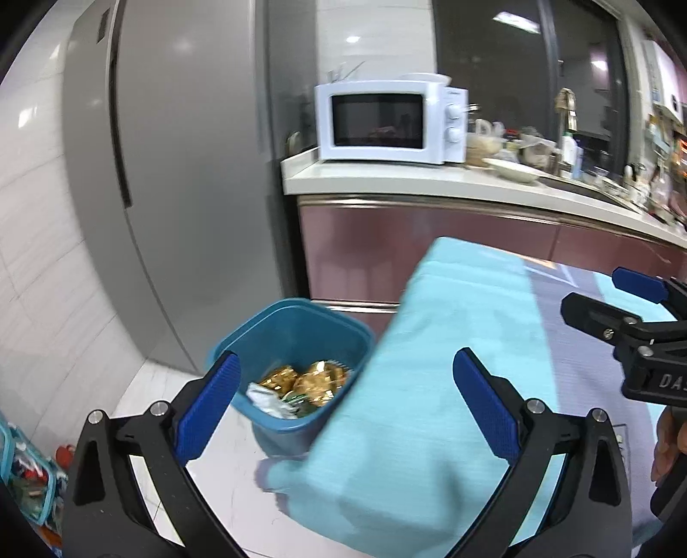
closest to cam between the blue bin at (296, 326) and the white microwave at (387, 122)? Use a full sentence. Weighing the blue bin at (296, 326) against the white microwave at (387, 122) for camera distance, the nearer is the blue bin.
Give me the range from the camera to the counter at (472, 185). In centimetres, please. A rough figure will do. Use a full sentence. The counter at (472, 185) appears at a camera distance of 58 centimeters.
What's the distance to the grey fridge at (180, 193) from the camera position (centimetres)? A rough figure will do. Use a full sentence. From the look of it, the grey fridge at (180, 193) is 61 centimeters from the camera.
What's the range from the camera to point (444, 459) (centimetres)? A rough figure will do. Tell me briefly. The camera sees point (444, 459) at a depth of 17 centimeters.
